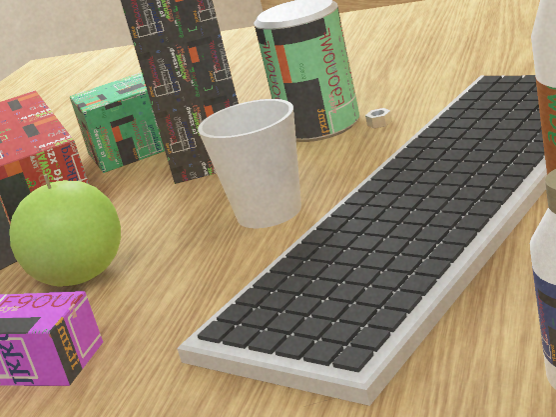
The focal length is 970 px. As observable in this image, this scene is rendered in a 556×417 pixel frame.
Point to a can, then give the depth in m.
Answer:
(308, 66), 0.819 m

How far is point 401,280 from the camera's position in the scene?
572mm

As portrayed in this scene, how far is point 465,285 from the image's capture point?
1.890 ft

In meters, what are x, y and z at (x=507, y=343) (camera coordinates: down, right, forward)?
(0.072, 0.123, 0.521)

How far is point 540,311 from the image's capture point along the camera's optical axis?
0.466m

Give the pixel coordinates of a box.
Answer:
[174, 36]

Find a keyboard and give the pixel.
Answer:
(387, 253)

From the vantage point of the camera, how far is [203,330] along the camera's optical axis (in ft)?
1.872

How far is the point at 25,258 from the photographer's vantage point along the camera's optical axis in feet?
2.200

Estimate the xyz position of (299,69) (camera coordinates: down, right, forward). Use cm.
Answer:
(-11.8, 1.9, 82.0)

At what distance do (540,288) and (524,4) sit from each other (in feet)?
2.289

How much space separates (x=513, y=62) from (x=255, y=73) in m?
0.296

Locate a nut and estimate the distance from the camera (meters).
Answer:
(378,118), 0.843 meters

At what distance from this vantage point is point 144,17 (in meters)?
0.775

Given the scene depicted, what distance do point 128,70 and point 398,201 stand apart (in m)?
0.635

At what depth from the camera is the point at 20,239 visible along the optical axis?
0.668 metres

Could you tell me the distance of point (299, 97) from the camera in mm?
832
